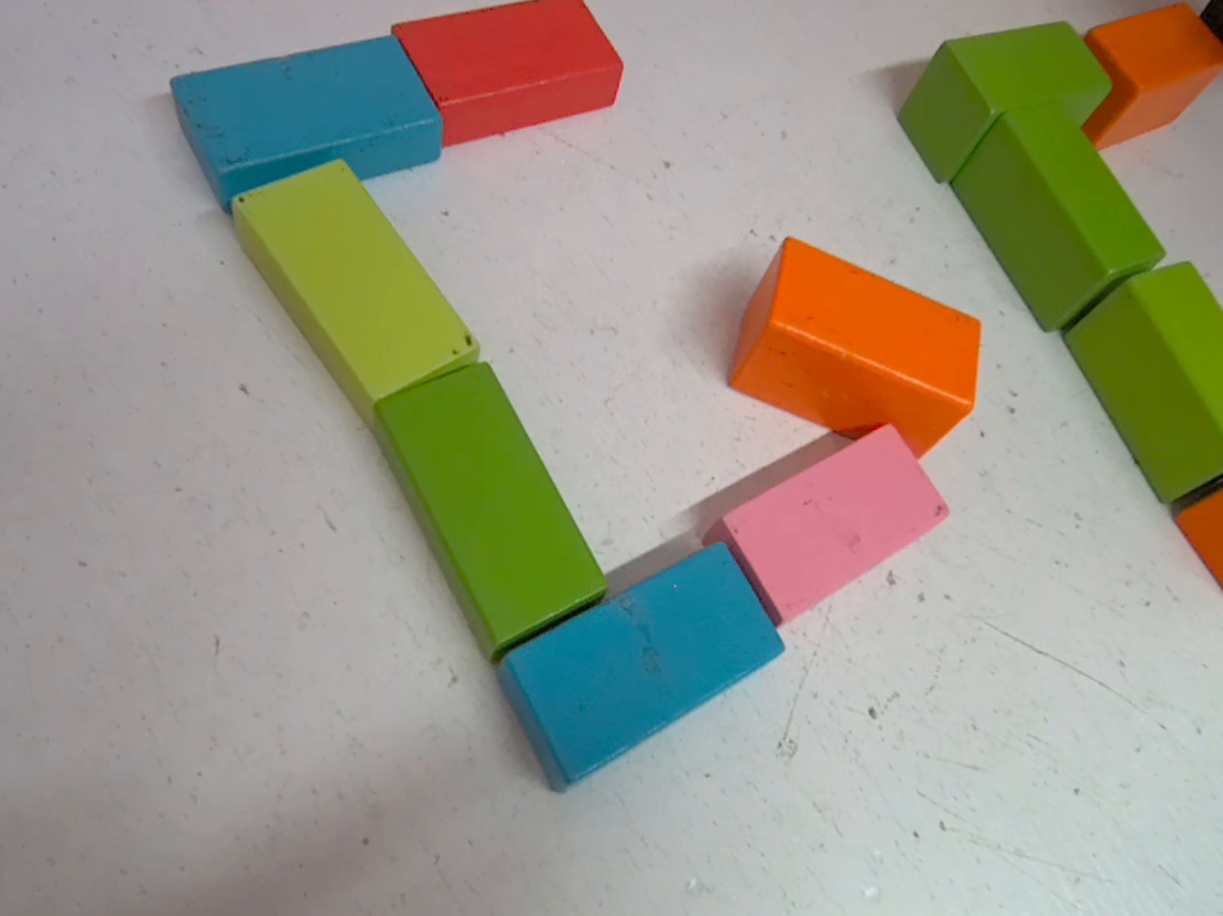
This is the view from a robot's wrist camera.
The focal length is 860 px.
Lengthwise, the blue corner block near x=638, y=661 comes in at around 60 millimeters.
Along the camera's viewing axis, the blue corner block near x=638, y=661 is 187 millimeters out.
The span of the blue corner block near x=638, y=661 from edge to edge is 29 millimeters.
